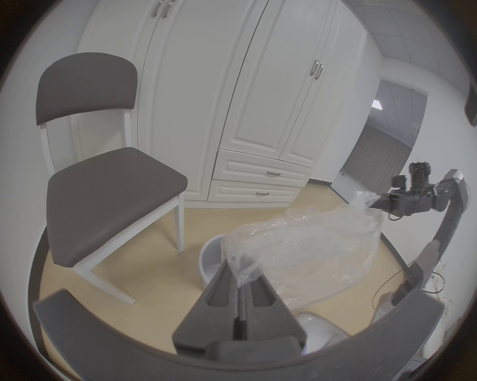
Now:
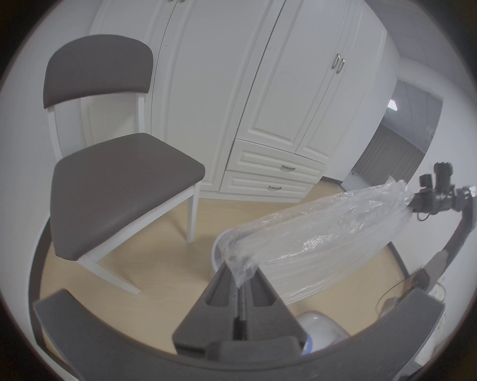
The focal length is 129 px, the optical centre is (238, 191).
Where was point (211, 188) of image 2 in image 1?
[199, 198]
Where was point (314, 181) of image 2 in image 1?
[301, 184]
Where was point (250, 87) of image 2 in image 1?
[231, 98]
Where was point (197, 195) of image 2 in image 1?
[182, 204]
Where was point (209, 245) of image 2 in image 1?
[199, 253]
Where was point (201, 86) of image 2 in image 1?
[184, 100]
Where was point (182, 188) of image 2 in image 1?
[166, 199]
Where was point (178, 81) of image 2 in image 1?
[162, 96]
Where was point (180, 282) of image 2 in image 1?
[172, 290]
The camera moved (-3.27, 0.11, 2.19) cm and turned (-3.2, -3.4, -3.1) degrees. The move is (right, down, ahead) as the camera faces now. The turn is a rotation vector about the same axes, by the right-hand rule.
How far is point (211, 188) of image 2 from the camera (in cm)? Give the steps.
Same point in image 1: (199, 198)
Lens distortion: small
Corrected for the turn = (199, 198) rotated by (3.2, 3.4, 3.1) degrees = (207, 189)
Disparity in x = 207 − 211 = -4 px, too small to triangulate
Estimated depth ≈ 80.5 cm
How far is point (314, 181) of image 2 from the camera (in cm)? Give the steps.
Same point in image 1: (301, 184)
Lens distortion: too large to triangulate
Estimated depth ≈ 97.1 cm
